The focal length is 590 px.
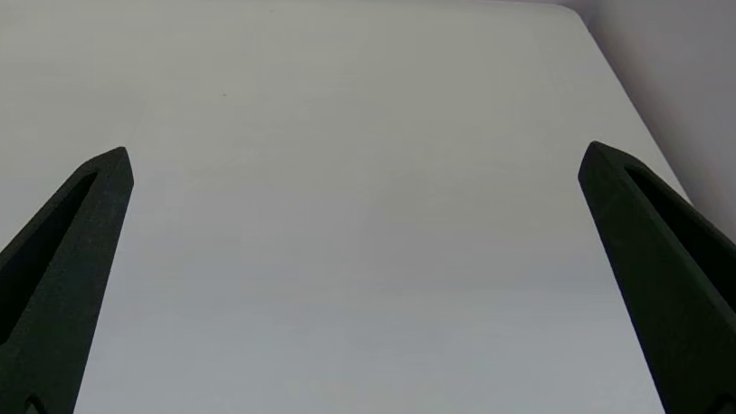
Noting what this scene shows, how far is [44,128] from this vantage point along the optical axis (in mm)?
438

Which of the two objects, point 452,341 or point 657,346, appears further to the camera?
point 452,341

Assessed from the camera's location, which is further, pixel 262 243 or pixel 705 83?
pixel 705 83

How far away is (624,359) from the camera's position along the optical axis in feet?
1.125

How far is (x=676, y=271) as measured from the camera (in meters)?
0.095

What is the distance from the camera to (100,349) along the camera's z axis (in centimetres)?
30.6

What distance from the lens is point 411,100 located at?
0.516 m

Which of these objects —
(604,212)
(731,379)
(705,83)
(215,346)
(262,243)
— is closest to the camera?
(731,379)

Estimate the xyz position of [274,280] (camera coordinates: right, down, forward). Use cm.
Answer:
(-5.8, 4.4, 35.4)

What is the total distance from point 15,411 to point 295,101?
0.445m

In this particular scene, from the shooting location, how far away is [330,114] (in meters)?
0.489

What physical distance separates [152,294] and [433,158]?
231mm

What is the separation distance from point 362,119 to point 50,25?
348mm

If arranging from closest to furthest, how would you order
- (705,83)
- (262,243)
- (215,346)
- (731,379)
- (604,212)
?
(731,379) → (604,212) → (215,346) → (262,243) → (705,83)

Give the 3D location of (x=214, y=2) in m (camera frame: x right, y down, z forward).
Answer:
(-0.172, -0.228, 0.627)

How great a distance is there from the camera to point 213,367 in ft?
1.007

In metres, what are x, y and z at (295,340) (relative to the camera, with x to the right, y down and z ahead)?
(-0.041, 0.074, 0.325)

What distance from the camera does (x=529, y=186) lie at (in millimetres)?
444

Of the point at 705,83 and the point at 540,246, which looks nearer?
the point at 540,246

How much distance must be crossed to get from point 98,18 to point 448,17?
1.227 ft

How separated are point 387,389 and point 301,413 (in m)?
0.047

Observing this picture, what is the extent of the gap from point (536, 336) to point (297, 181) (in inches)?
7.39

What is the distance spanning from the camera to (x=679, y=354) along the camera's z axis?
9.5 centimetres
